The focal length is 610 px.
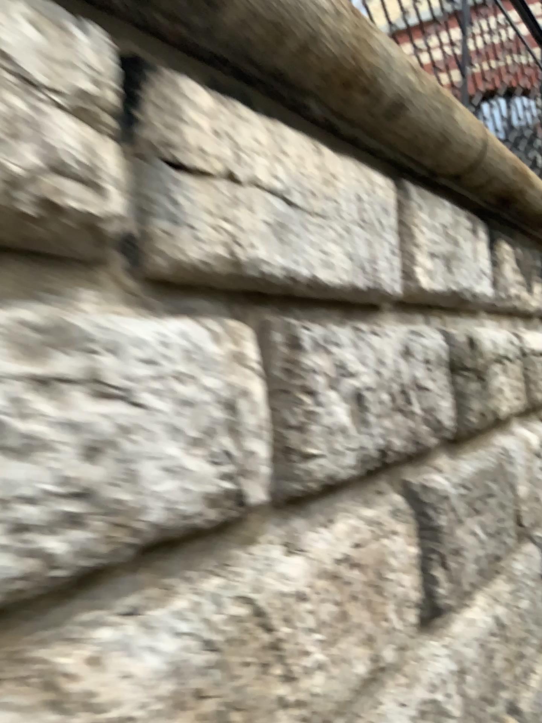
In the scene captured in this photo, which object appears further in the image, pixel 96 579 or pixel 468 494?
pixel 468 494

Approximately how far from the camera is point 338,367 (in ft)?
4.22

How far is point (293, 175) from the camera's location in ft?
3.97

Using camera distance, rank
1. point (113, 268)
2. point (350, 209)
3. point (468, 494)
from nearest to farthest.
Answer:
1. point (113, 268)
2. point (350, 209)
3. point (468, 494)

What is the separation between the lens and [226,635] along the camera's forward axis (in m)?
0.93

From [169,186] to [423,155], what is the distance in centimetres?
108

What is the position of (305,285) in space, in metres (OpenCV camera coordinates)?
(0.07, -0.14, 1.27)

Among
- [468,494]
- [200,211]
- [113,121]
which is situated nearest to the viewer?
[113,121]

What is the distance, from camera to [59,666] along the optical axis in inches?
28.8

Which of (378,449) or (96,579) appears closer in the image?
(96,579)

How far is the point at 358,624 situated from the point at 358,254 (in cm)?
81

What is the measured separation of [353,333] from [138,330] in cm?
67

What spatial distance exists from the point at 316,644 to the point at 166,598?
0.36m

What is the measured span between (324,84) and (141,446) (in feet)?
2.82

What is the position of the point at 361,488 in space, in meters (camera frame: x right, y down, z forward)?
(0.22, 0.33, 1.47)

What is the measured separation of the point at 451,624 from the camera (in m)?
1.70

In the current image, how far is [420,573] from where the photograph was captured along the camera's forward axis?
1.56 meters

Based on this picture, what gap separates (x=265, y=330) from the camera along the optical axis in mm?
1186

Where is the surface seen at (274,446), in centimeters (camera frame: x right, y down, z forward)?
(1, 17, 114)

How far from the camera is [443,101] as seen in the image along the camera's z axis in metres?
1.61

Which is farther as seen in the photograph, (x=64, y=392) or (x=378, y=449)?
(x=378, y=449)

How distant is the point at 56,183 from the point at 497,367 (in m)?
1.82

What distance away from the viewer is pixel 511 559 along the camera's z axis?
206cm
